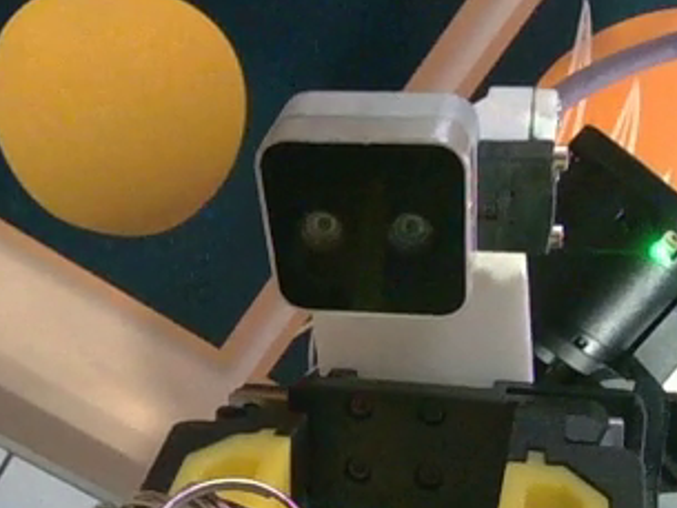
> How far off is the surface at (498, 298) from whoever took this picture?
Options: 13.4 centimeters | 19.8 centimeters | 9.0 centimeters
19.8 centimeters
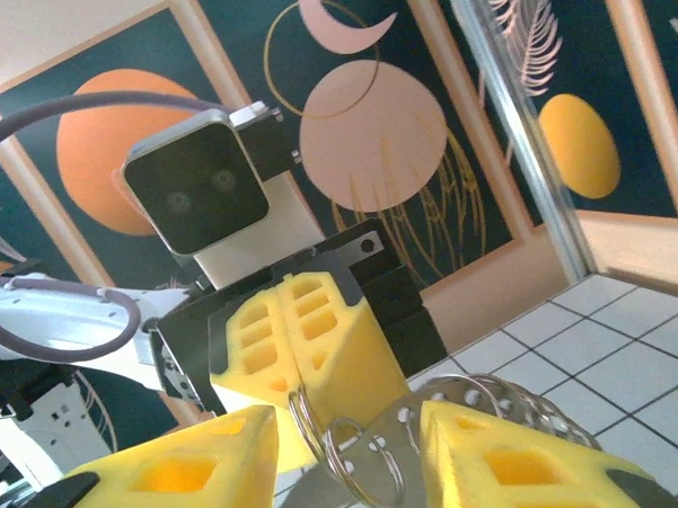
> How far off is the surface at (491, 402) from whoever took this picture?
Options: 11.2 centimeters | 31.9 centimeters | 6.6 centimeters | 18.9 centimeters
11.2 centimeters
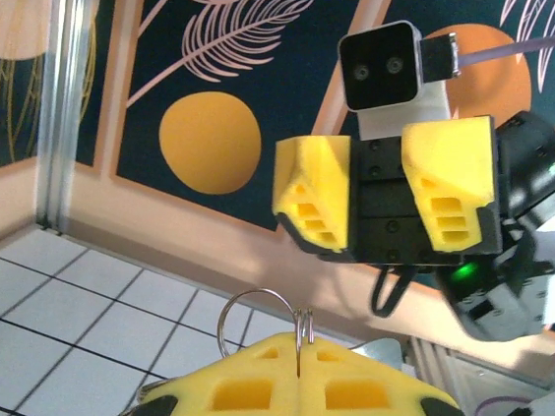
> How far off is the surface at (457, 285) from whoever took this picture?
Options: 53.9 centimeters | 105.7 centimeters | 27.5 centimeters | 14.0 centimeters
27.5 centimeters
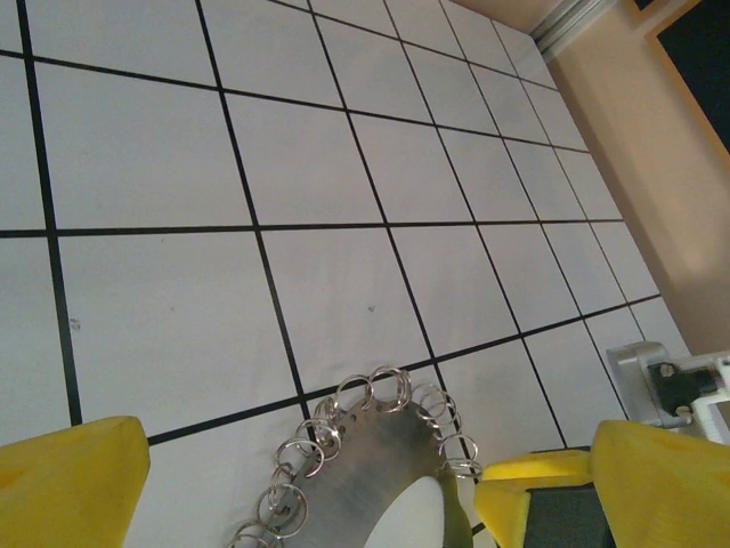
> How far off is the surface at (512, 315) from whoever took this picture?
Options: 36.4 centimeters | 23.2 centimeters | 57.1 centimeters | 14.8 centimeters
36.4 centimeters
